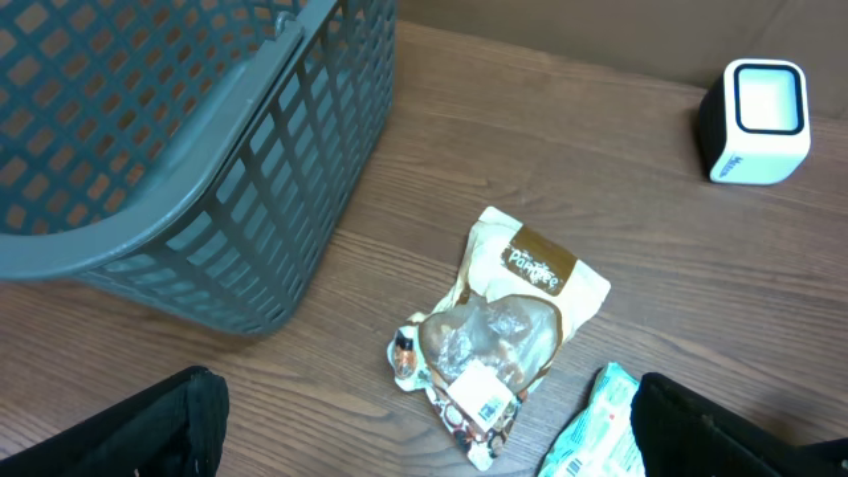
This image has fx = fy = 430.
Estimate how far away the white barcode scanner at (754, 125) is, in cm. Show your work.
Physical span ≈ 14.0 cm
Edge pixels: (754, 60), (754, 183)
Apparent span = 183 − 60 = 123 px
Depth = focal length × physical span / apparent span = 430 × 14.0 / 123 = 48.9 cm
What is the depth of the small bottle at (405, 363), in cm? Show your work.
Physical span ≈ 3.5 cm
Edge pixels: (405, 338), (405, 378)
Apparent span = 378 − 338 = 40 px
Depth = focal length × physical span / apparent span = 430 × 3.5 / 40 = 37.6 cm
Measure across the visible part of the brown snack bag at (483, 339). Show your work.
Physical span ≈ 20.7 cm
Edge pixels: (436, 410), (550, 243)
Apparent span = √((550 − 436)² + (410 − 243)²) = 202 px
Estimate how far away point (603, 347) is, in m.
0.427
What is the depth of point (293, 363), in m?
0.424
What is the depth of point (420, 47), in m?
0.647
